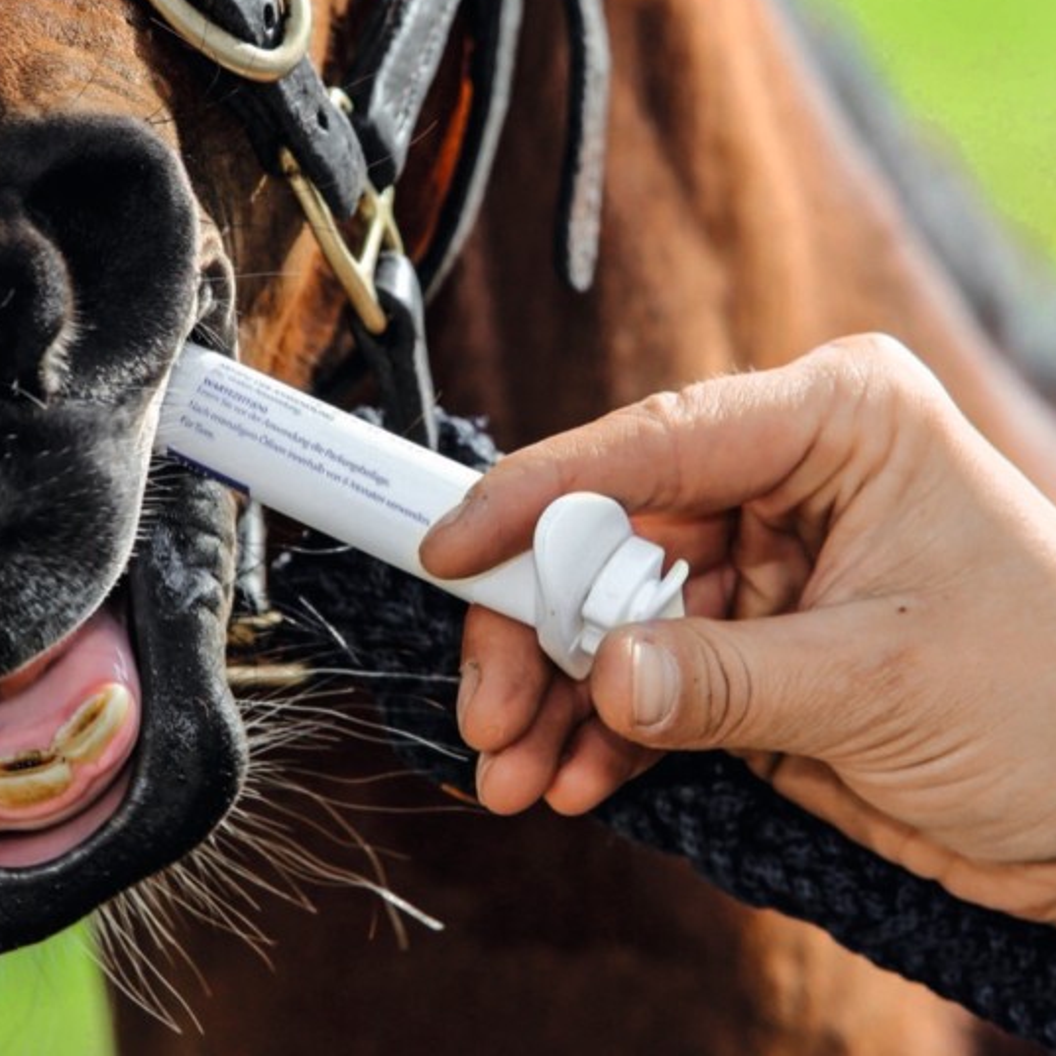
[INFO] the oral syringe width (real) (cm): 2.4
